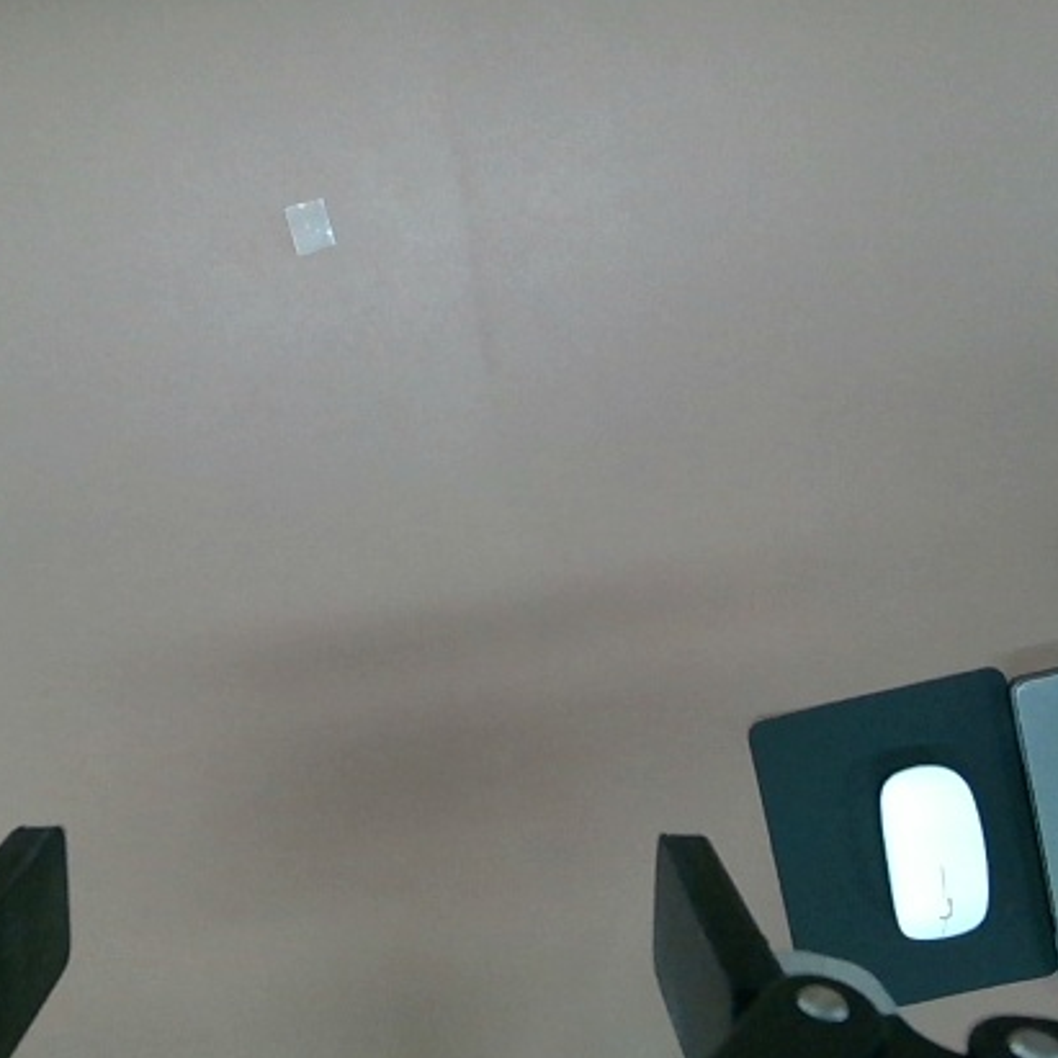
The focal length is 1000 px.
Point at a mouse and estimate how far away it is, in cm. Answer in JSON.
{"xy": [940, 850], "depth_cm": 61.5}
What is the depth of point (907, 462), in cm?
60.5
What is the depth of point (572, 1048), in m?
0.65
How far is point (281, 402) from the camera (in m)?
0.61
